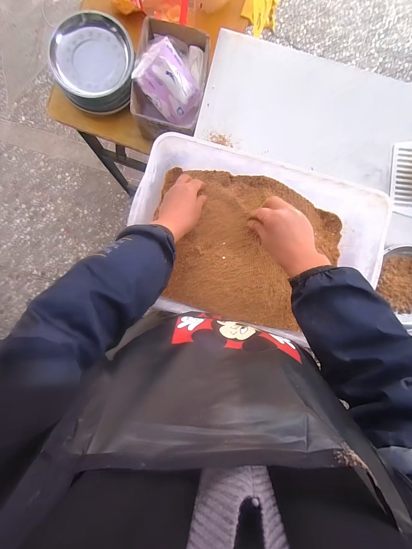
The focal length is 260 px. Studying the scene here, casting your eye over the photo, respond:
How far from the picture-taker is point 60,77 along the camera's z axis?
2.006ft

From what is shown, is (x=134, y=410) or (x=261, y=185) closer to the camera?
(x=134, y=410)

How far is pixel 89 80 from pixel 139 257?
56.1cm

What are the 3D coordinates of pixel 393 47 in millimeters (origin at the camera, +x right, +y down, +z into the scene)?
(1036, -1250, 1437)

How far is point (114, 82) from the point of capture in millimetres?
623

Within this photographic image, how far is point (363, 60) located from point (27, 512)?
6.809 ft

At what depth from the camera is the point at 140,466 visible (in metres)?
0.153

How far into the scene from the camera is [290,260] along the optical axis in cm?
35.9

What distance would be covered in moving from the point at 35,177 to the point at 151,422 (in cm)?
168.7

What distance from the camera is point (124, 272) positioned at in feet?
1.022

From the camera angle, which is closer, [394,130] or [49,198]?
[394,130]

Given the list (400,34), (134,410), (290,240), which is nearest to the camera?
(134,410)

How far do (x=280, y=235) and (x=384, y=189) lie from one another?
1.291 ft

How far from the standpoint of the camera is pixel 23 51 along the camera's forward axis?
1.541 m

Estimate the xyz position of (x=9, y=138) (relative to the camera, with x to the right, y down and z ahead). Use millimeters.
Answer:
(-1114, -770, 1480)

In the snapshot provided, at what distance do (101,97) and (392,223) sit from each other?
2.474ft

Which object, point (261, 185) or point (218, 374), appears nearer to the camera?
point (218, 374)

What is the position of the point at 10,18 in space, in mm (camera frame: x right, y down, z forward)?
(-1136, -1492, 1515)

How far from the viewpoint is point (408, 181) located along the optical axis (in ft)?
1.919

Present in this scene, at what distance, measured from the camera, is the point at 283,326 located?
0.489 meters

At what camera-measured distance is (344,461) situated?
152 millimetres

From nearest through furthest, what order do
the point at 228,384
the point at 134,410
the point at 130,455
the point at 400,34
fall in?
the point at 130,455 → the point at 134,410 → the point at 228,384 → the point at 400,34

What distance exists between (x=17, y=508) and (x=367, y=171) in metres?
0.720
